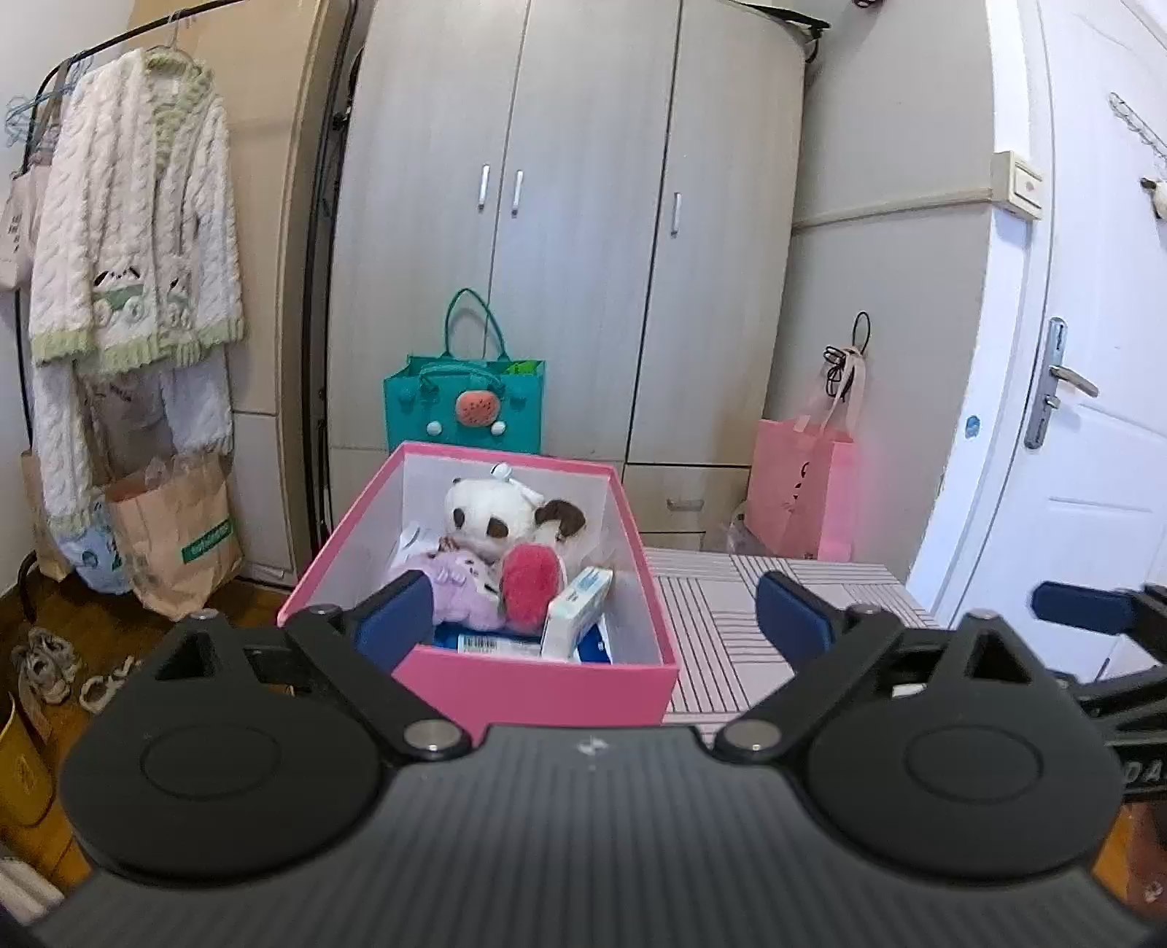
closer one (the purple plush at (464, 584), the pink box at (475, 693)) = pink box
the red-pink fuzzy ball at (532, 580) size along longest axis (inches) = 3
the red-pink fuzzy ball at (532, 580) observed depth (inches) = 15
